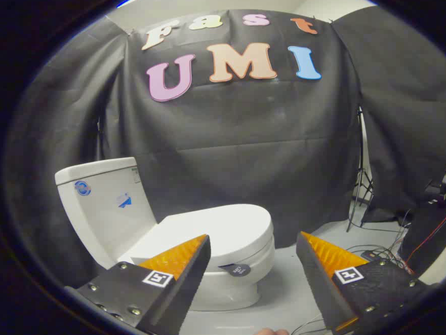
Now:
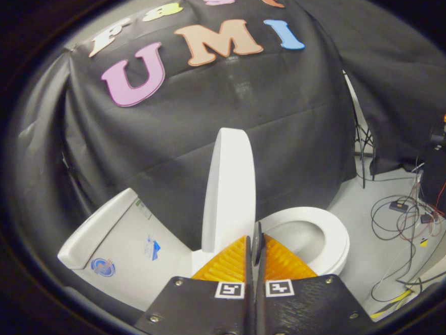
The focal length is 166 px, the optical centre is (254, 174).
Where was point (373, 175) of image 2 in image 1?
[364, 222]
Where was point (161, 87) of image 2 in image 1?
[185, 93]
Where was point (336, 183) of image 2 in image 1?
[316, 217]
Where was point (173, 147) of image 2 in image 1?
[179, 142]
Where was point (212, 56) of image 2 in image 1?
[230, 76]
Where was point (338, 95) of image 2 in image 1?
[342, 131]
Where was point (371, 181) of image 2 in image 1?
[358, 227]
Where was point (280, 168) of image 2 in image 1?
[258, 185]
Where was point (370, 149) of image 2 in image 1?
[369, 196]
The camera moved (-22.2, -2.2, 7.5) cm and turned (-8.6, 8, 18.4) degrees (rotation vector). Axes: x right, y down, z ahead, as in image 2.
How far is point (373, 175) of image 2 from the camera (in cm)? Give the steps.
In image 1: (364, 222)
Lens distortion: too large to triangulate
Depth ≈ 110.4 cm
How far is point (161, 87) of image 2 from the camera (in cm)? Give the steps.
In image 1: (185, 93)
Lens distortion: too large to triangulate
Depth ≈ 54.0 cm
